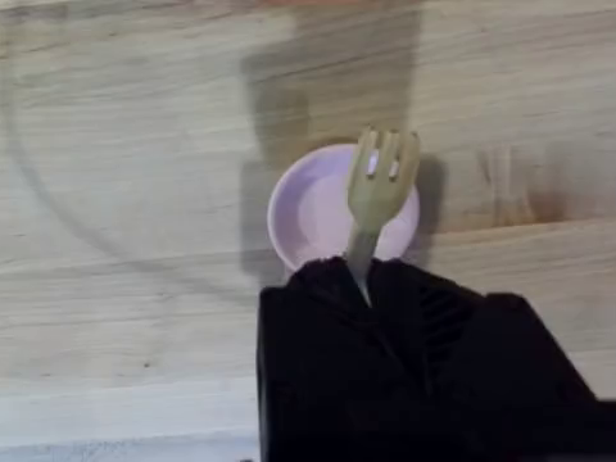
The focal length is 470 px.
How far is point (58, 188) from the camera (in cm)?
25.5
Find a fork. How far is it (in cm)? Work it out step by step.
Pixel: (383, 181)
Edges: (346, 198), (399, 210)
Span in pixels = √((399 - 346)² + (210 - 198)²) = 54 px
True span ≈ 2.3 cm
Distance = focal length × true span / span in pixels = 470 × 2.3 / 54 = 20.0 cm
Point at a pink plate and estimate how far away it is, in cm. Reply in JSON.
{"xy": [320, 212], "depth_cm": 25.3}
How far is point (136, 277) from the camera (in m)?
0.277
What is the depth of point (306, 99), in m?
0.235
